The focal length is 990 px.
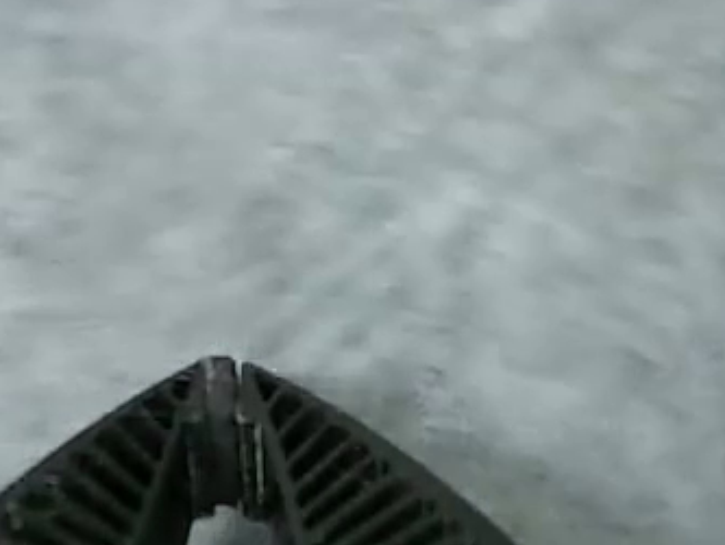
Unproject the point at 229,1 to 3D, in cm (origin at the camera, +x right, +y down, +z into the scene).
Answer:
(-1.9, -4.0, 14.3)

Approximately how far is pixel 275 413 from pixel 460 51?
0.060 m

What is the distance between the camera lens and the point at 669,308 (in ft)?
0.473

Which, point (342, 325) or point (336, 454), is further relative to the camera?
point (342, 325)

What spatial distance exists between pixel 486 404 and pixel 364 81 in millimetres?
49

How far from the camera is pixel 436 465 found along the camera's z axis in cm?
14.1

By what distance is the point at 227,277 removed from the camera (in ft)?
0.460

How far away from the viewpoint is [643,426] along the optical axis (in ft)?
0.469

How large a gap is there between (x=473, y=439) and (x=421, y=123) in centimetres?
4.5

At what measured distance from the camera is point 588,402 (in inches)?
5.61

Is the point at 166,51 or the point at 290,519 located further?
the point at 166,51

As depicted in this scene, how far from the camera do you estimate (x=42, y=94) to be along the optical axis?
0.141m

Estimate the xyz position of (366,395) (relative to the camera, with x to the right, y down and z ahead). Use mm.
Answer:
(1, 17, 141)

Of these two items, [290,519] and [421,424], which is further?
[421,424]

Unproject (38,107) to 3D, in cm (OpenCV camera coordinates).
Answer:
(-4.7, -2.4, 14.1)

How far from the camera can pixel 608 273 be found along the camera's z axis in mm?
144

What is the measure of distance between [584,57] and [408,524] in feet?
0.251

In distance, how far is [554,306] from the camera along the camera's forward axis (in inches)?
5.64

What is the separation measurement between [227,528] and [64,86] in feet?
0.222

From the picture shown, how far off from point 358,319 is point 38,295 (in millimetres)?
46

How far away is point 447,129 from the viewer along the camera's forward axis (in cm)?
14.3
